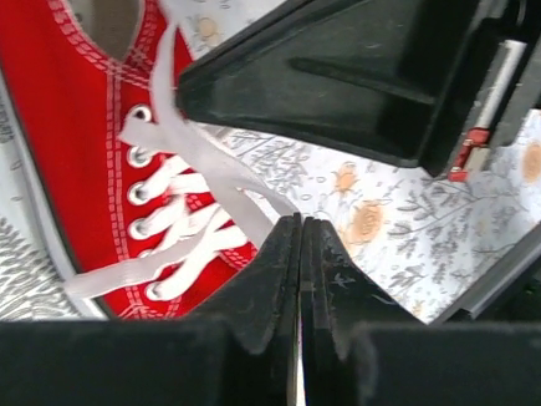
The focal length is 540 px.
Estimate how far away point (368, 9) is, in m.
0.159
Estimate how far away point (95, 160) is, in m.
0.198
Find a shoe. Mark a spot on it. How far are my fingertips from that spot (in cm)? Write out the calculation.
Where the fingertips would meet: at (308, 230), depth ≈ 14.9 cm
Shoe: at (149, 243), depth ≈ 22.0 cm
Forward = object depth - fingertip depth = 22.0 - 14.9 = 7.1 cm
Right of the fingertips ≈ -6.6 cm
Down from the fingertips ≈ 1.4 cm
Distance = √(forward² + right² + down²) = √(7.1² + (-6.6)² + 1.4²) = 9.8 cm
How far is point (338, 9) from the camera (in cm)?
15.5
